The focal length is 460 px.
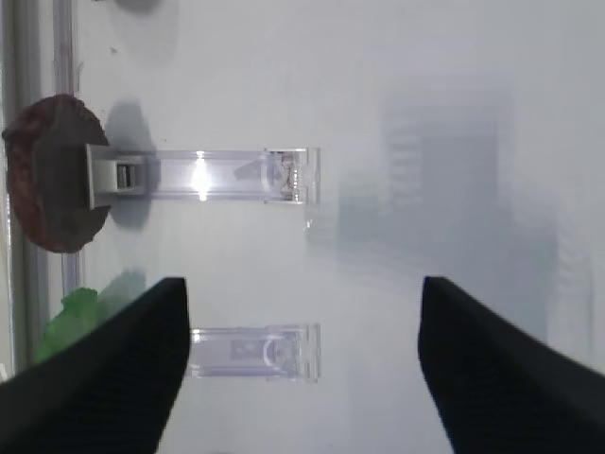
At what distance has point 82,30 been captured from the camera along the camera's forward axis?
1.019 ft

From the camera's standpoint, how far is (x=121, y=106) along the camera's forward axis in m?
0.315

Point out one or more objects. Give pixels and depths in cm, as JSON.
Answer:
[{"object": "meat patty", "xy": [48, 175], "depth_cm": 23.8}]

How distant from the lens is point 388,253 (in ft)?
1.047

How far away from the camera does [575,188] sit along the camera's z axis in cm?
31.1

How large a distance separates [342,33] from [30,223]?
216 millimetres

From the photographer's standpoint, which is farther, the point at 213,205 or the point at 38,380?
the point at 213,205

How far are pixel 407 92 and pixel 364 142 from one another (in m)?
0.043

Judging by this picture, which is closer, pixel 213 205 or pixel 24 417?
pixel 24 417

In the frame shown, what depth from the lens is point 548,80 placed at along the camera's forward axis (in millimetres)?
304

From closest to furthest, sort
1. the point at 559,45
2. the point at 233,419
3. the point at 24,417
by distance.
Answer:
the point at 24,417 → the point at 559,45 → the point at 233,419

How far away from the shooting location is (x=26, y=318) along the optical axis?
32.8cm

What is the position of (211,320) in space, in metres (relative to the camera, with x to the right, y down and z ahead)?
(-0.067, 0.076, 0.328)

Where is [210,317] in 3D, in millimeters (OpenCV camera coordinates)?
(-68, 74, 328)

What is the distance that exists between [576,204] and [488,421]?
0.907ft

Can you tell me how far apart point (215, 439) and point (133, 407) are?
0.282 meters

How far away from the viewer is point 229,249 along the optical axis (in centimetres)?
32.3

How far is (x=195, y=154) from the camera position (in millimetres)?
316
